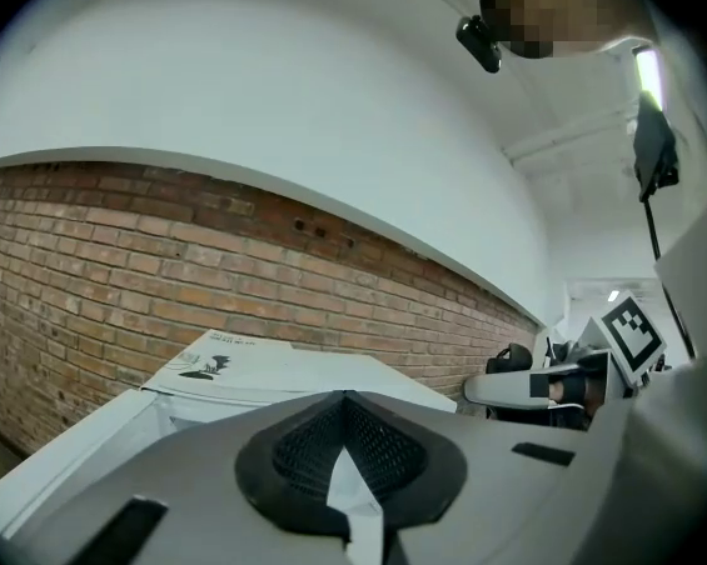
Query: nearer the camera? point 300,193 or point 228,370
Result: Point 228,370.
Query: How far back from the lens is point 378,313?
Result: Around 0.731 meters.
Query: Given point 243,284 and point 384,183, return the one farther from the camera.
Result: Point 384,183.
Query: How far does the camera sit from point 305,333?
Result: Around 0.594 meters.
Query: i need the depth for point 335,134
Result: Around 0.521 meters.
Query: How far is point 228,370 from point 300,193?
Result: Around 0.487 meters.
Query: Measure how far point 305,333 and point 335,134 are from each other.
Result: Around 0.652 meters.
